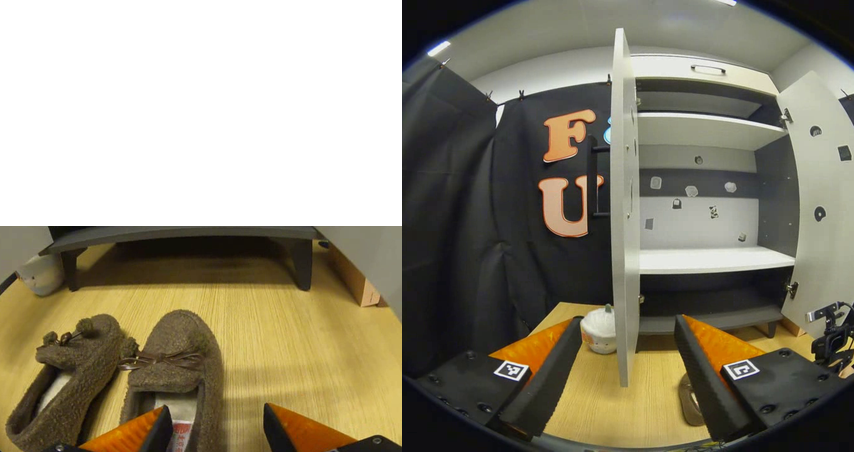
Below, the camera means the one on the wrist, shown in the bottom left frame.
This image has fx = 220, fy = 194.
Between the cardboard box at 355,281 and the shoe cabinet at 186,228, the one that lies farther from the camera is the cardboard box.
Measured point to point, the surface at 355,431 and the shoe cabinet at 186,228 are 0.365 meters apart.
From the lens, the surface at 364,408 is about 0.188 meters away.
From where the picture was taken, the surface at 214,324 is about 0.301 meters away.
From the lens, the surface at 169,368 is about 0.161 meters away.
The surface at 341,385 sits 0.216 meters from the camera.
